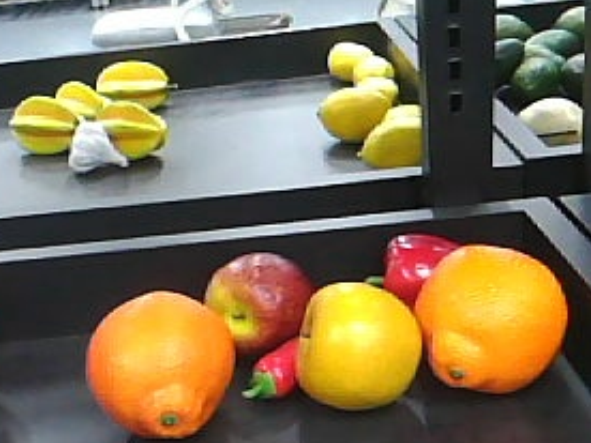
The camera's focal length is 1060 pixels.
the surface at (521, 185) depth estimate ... 90.6 cm.
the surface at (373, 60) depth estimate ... 138.3 cm.
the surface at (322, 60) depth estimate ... 153.6 cm.
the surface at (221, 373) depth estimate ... 65.5 cm.
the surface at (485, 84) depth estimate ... 81.2 cm.
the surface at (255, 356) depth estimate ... 73.7 cm.
